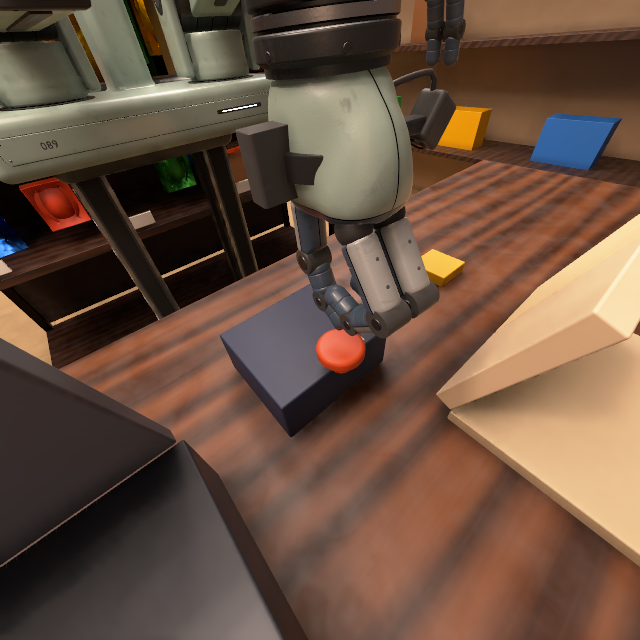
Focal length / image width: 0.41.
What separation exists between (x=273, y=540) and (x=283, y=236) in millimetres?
1995

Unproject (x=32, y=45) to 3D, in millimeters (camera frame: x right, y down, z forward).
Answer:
(-437, -417, 427)

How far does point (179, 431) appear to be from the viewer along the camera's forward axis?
0.294 m

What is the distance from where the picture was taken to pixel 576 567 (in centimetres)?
20.1

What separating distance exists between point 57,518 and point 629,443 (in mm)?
426

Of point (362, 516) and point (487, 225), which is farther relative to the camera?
point (487, 225)

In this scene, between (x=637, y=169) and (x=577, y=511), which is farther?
(x=637, y=169)

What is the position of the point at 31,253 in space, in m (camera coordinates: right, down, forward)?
(-1.027, -0.237, 0.999)

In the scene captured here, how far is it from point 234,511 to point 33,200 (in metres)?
1.198

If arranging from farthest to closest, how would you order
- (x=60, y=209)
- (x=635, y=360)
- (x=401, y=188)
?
(x=60, y=209) > (x=635, y=360) > (x=401, y=188)

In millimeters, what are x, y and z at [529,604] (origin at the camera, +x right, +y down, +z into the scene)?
(142, 192, 190)

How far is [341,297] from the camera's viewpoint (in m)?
0.183

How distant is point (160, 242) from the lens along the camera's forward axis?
1.639 metres

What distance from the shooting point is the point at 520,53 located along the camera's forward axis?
1.746 m

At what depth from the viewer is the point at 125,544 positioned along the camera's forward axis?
163mm

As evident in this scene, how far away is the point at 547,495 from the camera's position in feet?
0.759

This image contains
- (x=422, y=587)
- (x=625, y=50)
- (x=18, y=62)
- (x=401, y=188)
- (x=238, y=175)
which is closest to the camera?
(x=401, y=188)

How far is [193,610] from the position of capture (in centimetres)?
14.2

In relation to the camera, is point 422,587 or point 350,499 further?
point 350,499

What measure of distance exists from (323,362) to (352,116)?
177 mm

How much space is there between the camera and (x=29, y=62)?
43.1 cm

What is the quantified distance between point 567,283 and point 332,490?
0.915 feet

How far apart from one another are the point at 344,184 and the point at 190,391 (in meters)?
0.300
